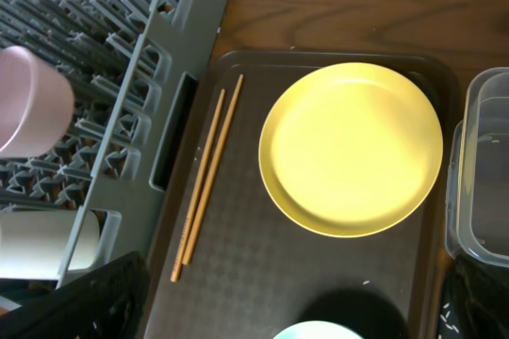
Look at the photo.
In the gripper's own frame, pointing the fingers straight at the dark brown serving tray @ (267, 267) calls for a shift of 31 mm to the left and 159 mm down.
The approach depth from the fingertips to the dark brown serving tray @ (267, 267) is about 178 mm.
